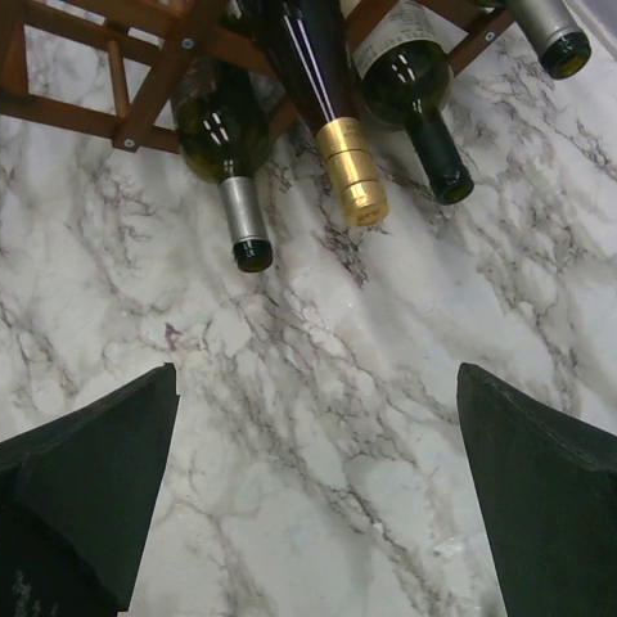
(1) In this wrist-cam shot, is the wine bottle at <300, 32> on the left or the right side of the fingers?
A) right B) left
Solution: B) left
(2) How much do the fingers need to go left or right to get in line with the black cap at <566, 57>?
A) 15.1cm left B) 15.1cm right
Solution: B) 15.1cm right
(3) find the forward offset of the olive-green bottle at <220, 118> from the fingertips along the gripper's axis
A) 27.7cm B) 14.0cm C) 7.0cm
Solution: A) 27.7cm
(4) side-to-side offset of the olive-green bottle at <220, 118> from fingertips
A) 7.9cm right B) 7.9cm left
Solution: B) 7.9cm left
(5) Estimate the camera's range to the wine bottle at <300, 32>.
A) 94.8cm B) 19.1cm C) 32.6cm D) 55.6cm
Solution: C) 32.6cm
